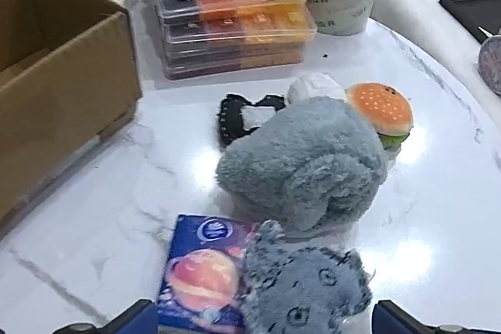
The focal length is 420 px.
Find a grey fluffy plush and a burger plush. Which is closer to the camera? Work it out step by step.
Grey fluffy plush: at (312, 170), depth ≈ 21.5 cm
Burger plush: at (381, 104), depth ≈ 30.6 cm
Compare the depths: 21.5 < 30.6
Answer: grey fluffy plush
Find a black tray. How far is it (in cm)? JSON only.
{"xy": [474, 7], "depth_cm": 95.9}
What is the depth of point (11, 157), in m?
0.220
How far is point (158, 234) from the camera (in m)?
0.267
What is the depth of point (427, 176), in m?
0.314
